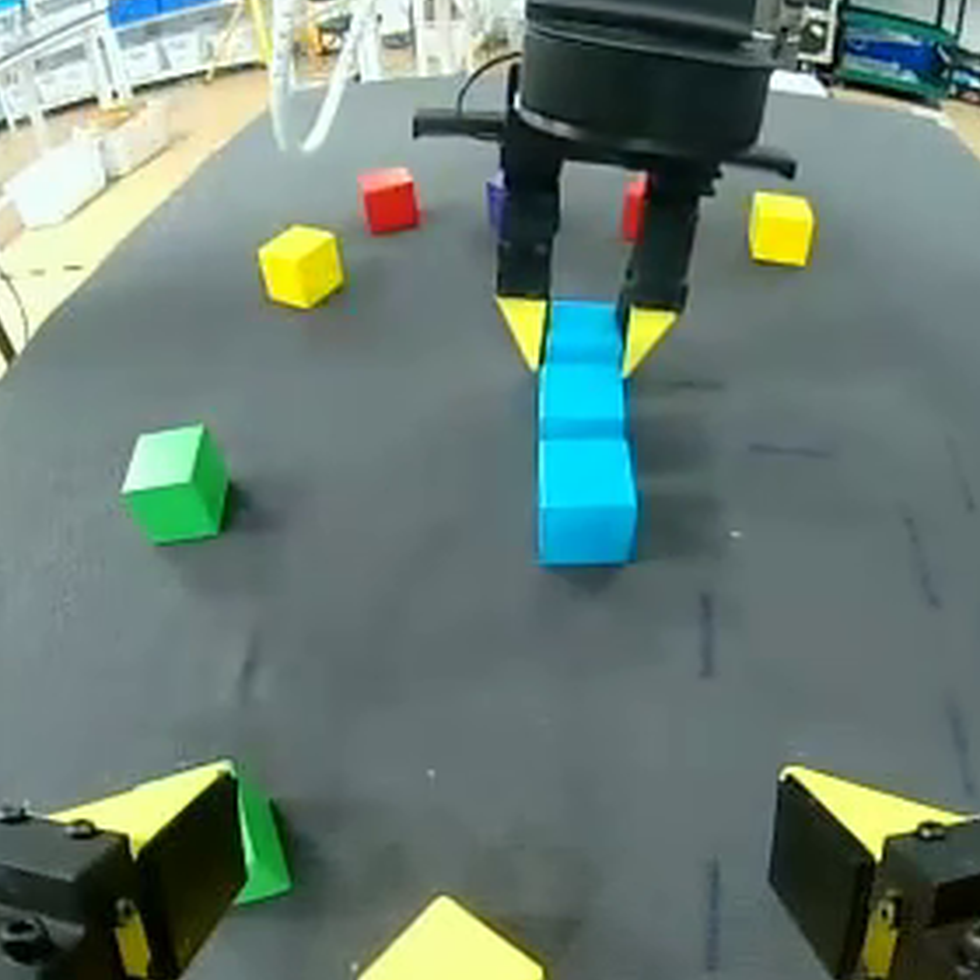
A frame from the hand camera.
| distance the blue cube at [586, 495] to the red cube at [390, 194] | 26.6 centimeters |
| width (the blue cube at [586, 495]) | 2.9 centimeters |
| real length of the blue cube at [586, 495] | 4.1 centimeters |
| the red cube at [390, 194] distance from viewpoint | 39.5 centimeters |
